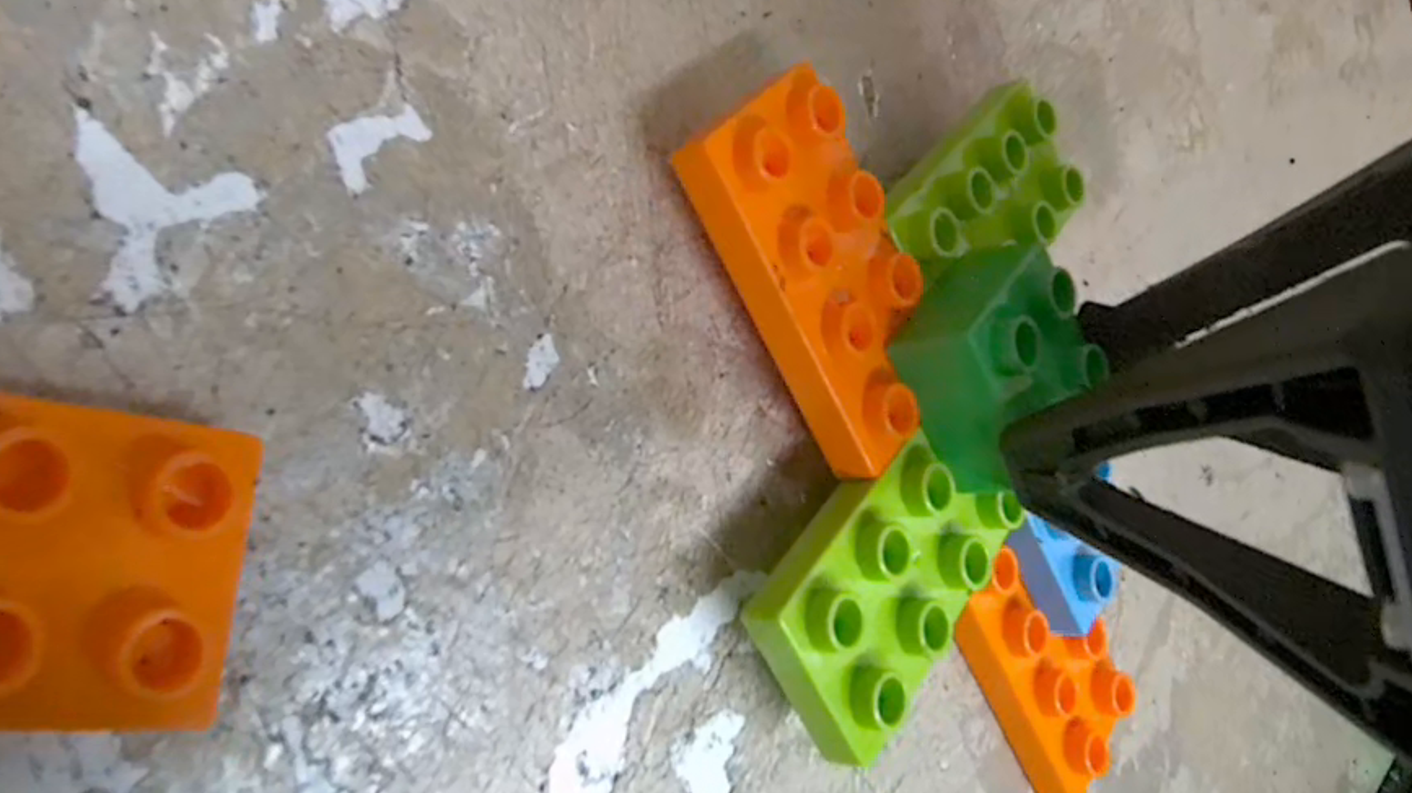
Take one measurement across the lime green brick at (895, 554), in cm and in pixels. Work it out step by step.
True size ≈ 5.0 cm
Edges: (796, 709), (949, 470)
Size in pixels = √((949 − 796)² + (709 − 470)²) = 284 px
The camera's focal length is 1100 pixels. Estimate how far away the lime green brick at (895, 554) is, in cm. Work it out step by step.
Distance from the camera = focal length × true size / size in pixels = 1100 × 5.0 / 284 = 19.4 cm
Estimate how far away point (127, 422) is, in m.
0.123
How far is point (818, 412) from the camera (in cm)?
19.3
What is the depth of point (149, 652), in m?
0.119
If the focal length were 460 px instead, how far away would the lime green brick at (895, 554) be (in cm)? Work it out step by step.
Distance from the camera = focal length × true size / size in pixels = 460 × 5.0 / 284 = 8.1 cm
